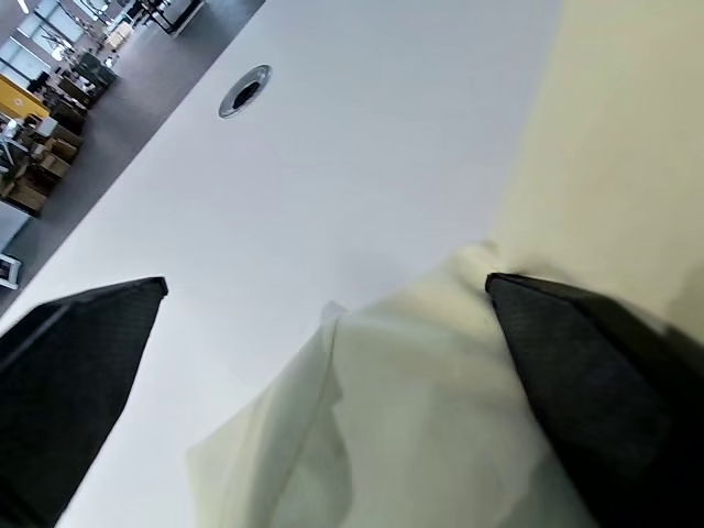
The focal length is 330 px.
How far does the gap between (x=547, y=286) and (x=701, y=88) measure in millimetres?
91

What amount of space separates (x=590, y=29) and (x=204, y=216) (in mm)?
236

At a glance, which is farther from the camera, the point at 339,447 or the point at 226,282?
the point at 226,282

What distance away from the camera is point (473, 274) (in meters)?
0.101

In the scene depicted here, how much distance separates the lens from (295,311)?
0.144 metres

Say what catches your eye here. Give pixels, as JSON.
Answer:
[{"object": "T-shirt", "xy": [441, 418]}]

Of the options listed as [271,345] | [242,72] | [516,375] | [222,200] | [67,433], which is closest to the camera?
[67,433]

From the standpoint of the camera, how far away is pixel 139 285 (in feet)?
0.288

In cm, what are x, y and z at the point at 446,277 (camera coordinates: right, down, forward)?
(3.0, -0.1, 10.6)

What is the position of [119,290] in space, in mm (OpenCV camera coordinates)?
(-56, 3, 80)

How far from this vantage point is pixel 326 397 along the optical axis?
0.105 m

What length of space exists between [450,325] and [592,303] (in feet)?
0.129

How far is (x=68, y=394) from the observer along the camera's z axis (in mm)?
62

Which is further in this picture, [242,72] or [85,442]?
[242,72]

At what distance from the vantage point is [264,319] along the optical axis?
0.154 meters

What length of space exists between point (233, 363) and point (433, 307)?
96 mm

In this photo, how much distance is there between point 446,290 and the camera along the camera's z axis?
104mm

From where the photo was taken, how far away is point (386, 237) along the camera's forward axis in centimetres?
13.5
